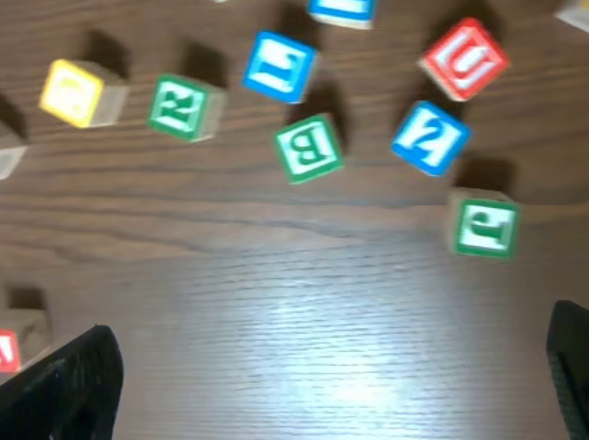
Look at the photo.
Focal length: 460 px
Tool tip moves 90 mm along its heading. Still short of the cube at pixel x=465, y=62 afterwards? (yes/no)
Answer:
Yes.
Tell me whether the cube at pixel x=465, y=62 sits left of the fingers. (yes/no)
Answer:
No.
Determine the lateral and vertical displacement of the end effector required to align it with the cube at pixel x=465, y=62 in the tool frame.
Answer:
Right: 71 mm, up: 34 mm.
